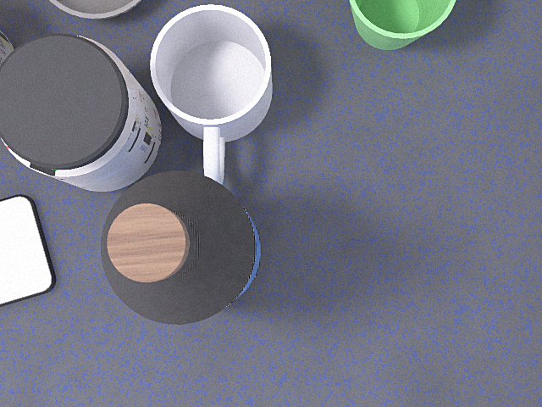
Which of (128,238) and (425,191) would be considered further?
(425,191)

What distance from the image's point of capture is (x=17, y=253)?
2.233 ft

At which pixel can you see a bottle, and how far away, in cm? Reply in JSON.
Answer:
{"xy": [173, 246], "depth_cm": 38.7}

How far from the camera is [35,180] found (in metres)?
0.692

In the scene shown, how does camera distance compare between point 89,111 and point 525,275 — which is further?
point 525,275

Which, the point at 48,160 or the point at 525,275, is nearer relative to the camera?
the point at 48,160

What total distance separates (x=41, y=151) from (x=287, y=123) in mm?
200

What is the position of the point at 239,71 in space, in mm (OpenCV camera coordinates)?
(-22, -89, 690)

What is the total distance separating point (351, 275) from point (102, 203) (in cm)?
17.5

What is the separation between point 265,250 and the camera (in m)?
0.687

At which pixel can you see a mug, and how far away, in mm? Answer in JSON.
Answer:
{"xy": [213, 77], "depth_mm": 690}

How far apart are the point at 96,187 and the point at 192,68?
0.355 feet

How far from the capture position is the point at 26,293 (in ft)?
2.228

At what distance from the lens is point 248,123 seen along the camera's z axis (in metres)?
0.649

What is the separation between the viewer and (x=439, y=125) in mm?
691

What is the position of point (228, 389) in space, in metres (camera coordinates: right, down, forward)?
(-0.029, 0.125, 0.682)

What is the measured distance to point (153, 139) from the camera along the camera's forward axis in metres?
0.652

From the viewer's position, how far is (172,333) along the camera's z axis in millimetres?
685

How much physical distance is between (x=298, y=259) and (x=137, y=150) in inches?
5.59
